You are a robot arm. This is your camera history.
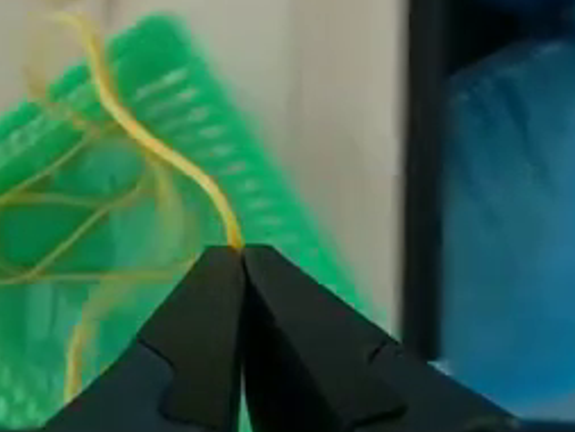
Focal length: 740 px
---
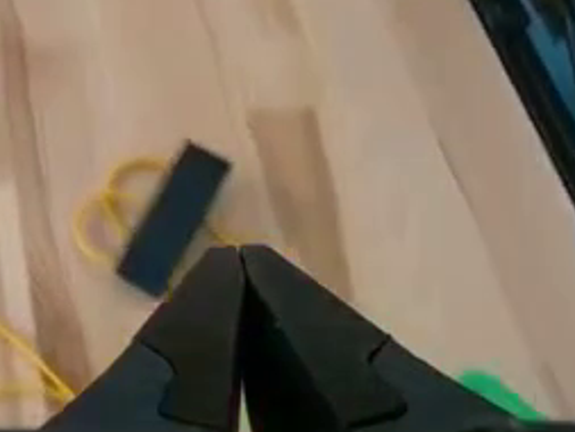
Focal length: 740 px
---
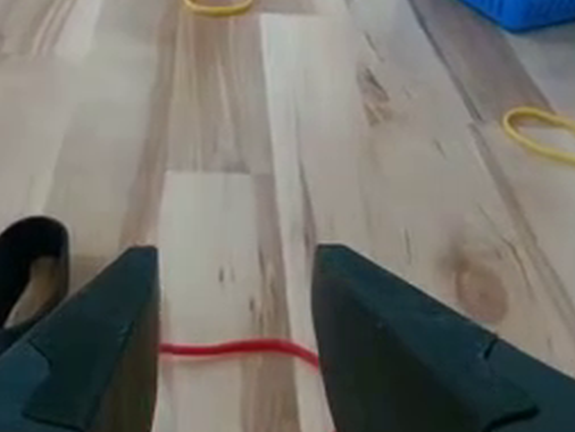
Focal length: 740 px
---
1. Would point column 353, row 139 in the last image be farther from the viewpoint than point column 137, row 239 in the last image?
yes
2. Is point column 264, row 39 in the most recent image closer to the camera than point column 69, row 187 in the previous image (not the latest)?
no
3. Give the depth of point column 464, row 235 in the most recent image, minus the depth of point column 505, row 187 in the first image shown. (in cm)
-17.4 cm
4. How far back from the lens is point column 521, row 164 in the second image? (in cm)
approximately 33.2 cm
